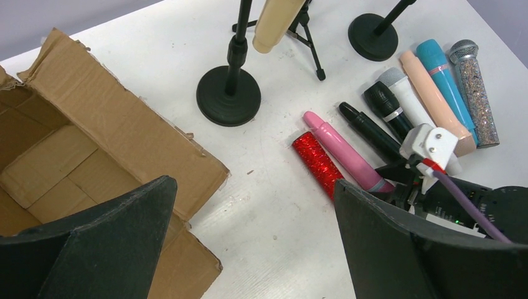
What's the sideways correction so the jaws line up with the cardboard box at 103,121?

left by 15.9 centimetres

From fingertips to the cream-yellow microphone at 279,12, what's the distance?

17.8 centimetres

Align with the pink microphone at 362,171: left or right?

right

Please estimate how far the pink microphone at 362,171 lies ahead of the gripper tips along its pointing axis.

17.8 centimetres

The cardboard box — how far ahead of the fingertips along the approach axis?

11.5 centimetres

